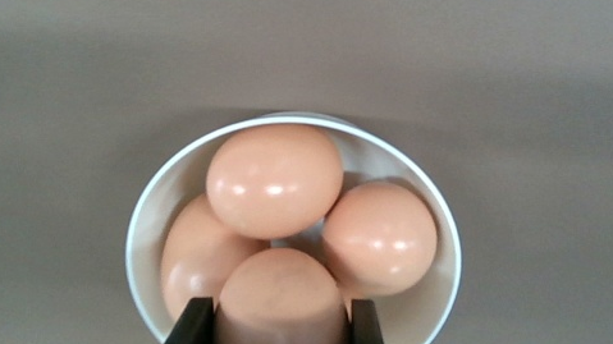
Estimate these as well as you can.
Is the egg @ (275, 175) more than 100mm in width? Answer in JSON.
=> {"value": false}
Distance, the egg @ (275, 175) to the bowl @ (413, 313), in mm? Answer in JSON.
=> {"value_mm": 80}
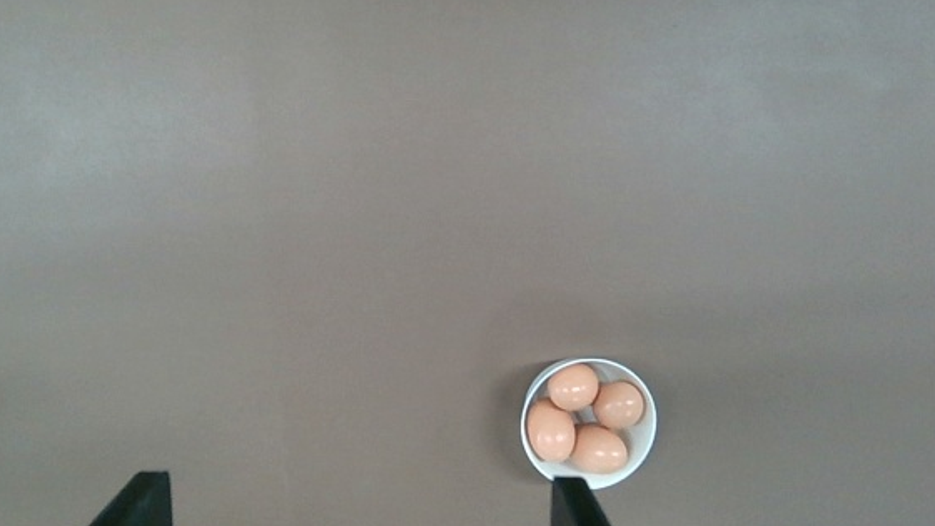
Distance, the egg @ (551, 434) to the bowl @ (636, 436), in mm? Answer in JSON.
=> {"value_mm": 80}
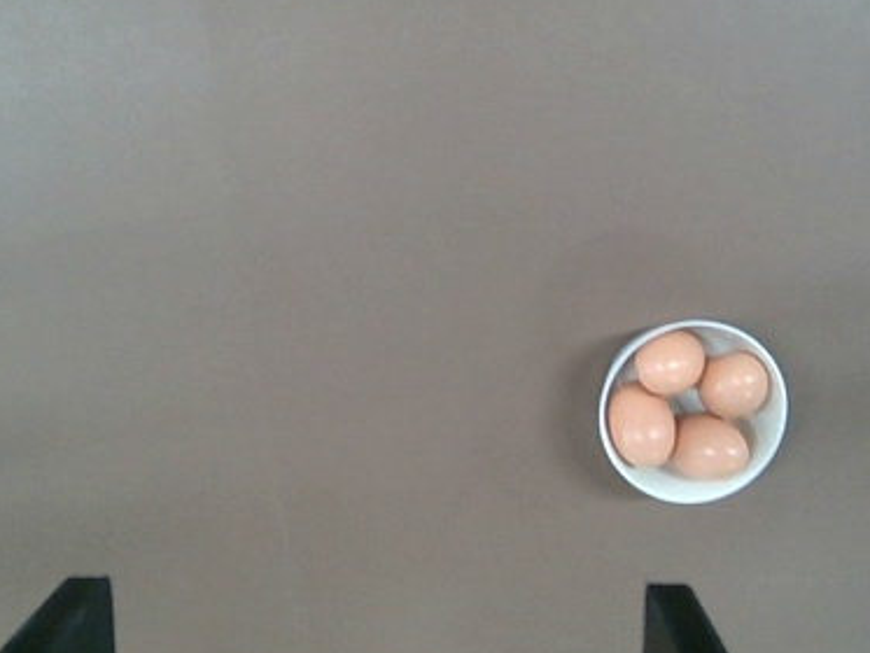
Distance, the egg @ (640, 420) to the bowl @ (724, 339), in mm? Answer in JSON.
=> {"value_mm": 80}
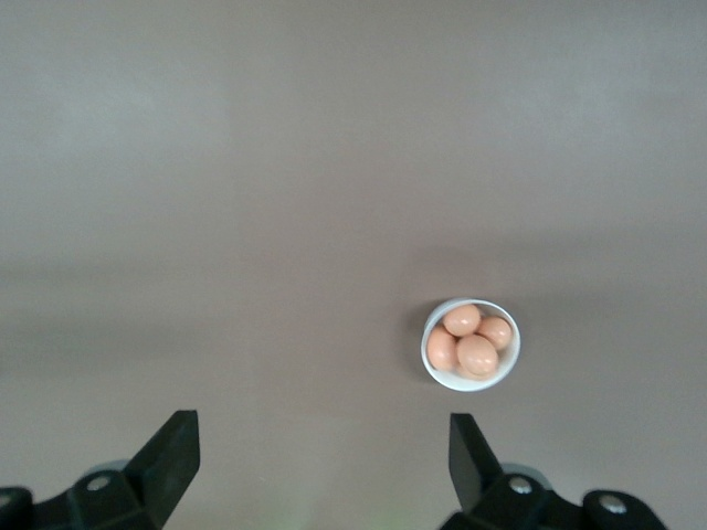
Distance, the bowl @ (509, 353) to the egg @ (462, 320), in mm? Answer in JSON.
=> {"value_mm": 81}
